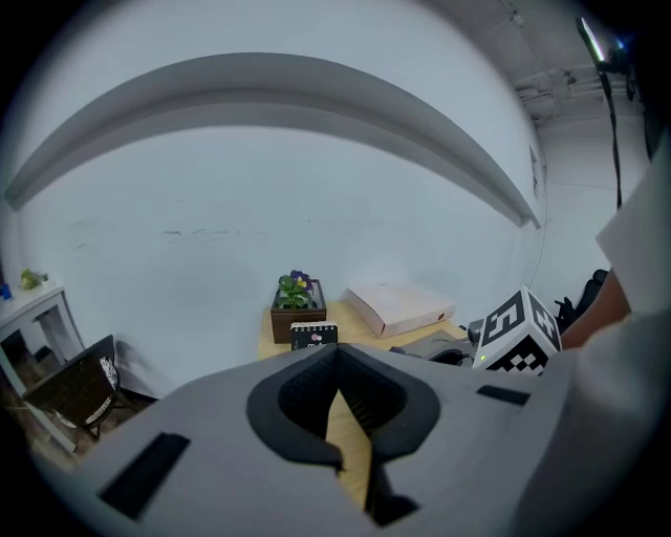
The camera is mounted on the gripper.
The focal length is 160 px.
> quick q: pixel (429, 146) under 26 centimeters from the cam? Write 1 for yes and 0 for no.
0
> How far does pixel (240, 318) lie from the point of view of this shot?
~50.0 centimeters
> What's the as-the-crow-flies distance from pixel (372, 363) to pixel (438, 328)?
~49.7 centimeters
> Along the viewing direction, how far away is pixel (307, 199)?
~47.9 centimeters
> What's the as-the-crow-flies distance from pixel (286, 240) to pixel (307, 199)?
~14.7 centimeters
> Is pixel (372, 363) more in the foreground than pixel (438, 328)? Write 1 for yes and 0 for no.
1
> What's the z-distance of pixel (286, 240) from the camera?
~49.0 centimeters
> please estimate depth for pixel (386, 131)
~48.6 centimeters
